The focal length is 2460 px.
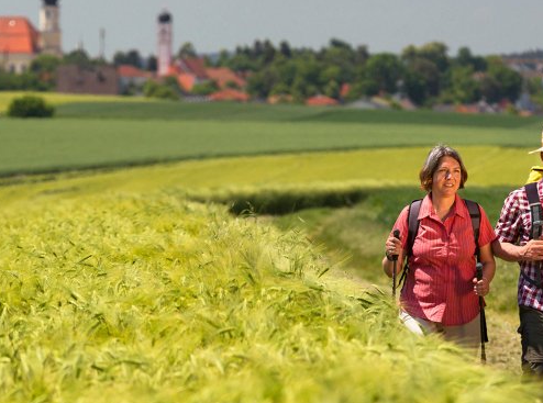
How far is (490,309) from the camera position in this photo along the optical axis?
3792 centimetres

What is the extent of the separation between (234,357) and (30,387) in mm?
829

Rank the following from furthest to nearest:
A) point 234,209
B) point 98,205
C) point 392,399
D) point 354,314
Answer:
point 234,209 > point 98,205 > point 354,314 > point 392,399

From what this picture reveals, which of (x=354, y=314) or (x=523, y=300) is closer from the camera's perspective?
(x=354, y=314)

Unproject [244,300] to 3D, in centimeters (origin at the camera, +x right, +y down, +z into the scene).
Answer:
(-13, 47, 1172)

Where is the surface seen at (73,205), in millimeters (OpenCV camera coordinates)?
(-2759, 61, 34213)

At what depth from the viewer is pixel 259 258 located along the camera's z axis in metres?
14.2

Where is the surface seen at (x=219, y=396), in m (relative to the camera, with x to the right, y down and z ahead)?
(-0.17, 0.64, 7.98)

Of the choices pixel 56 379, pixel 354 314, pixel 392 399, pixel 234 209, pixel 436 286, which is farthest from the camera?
pixel 234 209

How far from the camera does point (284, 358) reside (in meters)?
8.99

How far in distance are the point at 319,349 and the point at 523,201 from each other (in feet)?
26.2

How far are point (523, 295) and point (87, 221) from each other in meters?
7.55

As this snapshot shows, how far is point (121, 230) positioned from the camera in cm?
2057

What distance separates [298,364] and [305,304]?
9.88 feet

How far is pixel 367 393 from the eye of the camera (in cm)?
763

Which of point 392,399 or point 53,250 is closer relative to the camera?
point 392,399

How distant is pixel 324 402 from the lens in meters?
7.29

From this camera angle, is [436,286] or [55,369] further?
[436,286]

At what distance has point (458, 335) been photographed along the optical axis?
16.9m

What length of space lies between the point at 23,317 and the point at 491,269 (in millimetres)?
6049

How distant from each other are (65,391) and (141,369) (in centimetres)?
58

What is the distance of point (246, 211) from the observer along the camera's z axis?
805 inches

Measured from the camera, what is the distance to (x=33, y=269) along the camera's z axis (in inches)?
598
